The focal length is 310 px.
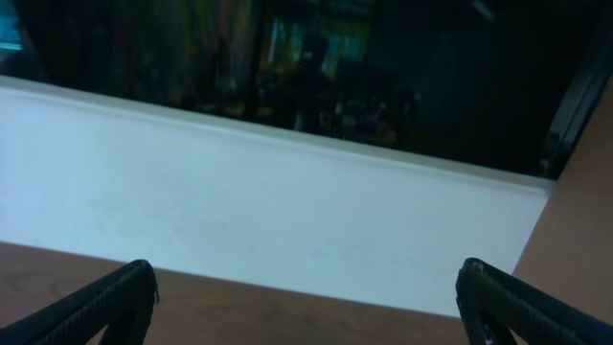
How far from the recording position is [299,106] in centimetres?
67.5

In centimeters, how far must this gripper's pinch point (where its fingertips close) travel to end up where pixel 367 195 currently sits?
60.1

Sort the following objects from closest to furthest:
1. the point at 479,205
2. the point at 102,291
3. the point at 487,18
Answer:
the point at 102,291, the point at 487,18, the point at 479,205

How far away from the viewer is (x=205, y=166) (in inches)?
25.88

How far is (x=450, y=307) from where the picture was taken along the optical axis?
770 millimetres

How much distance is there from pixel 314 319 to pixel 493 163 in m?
0.540

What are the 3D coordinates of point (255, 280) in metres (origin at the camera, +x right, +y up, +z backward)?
(-0.117, -0.264, -0.751)

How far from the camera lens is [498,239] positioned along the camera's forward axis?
707 millimetres

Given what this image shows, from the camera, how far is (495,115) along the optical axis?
677mm

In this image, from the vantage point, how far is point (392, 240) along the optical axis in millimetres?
714

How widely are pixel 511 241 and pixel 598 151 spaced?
0.248 metres

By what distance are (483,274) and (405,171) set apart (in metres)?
0.603

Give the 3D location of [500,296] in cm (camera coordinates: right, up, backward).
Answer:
(4.8, -3.1, -7.5)

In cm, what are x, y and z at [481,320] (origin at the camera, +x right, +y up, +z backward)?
(4.8, -4.1, -8.3)

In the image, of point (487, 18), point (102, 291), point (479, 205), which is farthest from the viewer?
point (479, 205)

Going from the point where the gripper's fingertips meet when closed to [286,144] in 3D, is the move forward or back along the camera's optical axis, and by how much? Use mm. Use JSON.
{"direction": "forward", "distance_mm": 548}

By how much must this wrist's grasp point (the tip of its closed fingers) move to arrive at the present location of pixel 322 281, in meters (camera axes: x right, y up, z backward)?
(0.045, -0.232, -0.656)

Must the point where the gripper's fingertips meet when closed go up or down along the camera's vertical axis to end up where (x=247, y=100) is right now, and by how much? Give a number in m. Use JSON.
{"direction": "up", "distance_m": 0.187}

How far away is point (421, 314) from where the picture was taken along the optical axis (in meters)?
0.761

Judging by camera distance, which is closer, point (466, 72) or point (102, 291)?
point (102, 291)

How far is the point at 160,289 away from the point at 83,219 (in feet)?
0.786

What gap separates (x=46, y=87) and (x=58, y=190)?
219mm

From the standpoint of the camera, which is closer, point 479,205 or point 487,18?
point 487,18

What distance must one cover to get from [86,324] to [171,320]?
0.642 m

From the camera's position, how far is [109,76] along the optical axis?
65.1 cm

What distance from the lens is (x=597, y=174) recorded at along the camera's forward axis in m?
0.578
